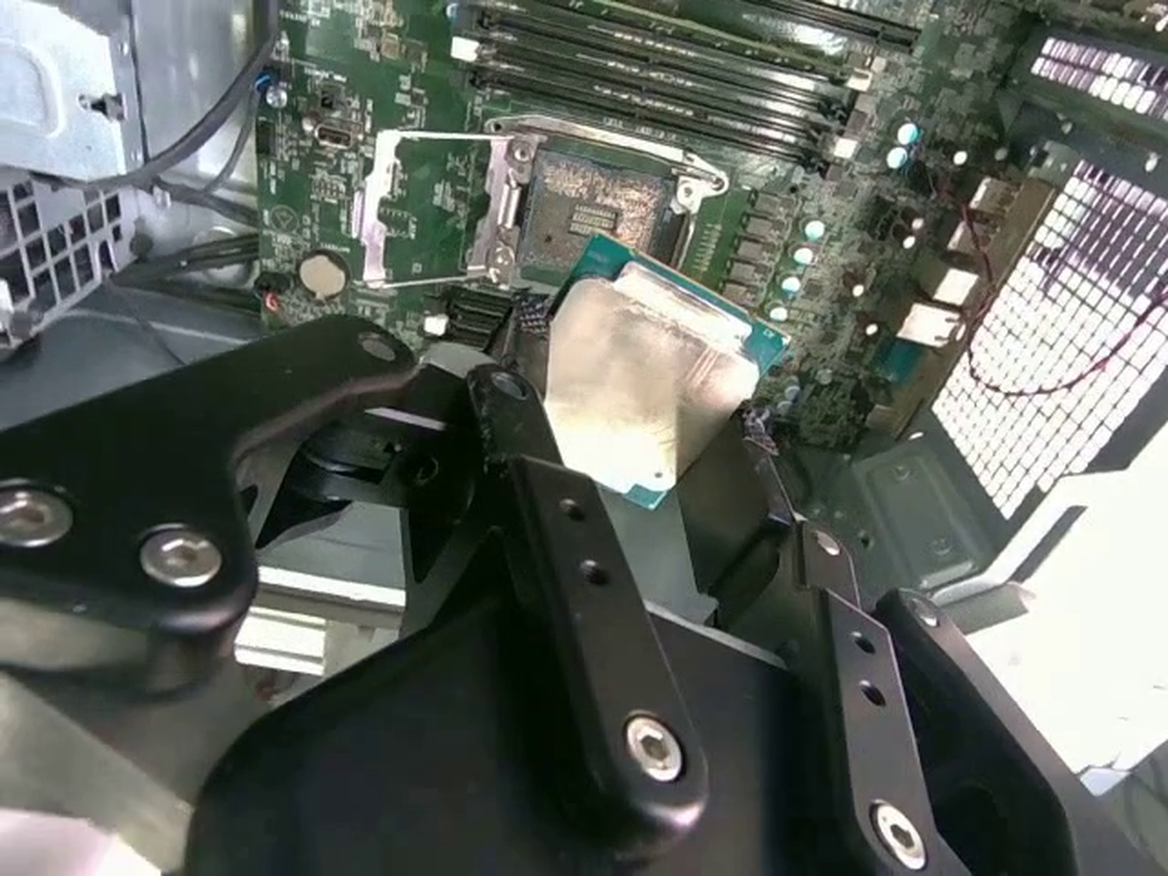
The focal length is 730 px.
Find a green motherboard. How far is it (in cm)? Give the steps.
Location: (763, 145)
Endpoints: (263, 224), (953, 224)
Apparent size = 953 - 263 = 690 px
Actual size: about 29.6 cm
Distance = focal length * actual size / apparent size = 730 * 29.6 / 690 = 31.3 cm
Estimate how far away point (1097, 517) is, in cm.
22.8
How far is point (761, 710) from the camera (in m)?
0.081
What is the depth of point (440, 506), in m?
0.109
